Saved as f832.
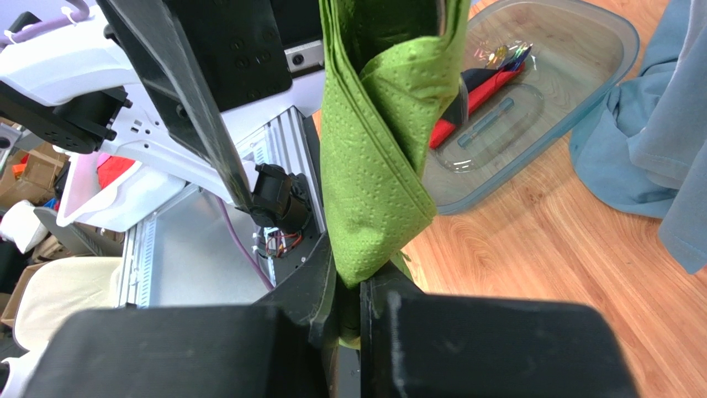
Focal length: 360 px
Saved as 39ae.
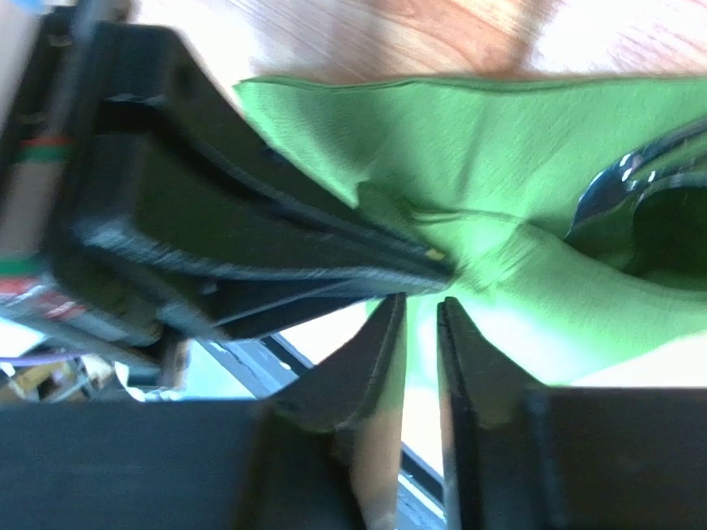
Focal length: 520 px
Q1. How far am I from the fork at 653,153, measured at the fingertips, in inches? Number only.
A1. 2.9

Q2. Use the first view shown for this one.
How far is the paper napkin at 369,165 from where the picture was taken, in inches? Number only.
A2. 3.2

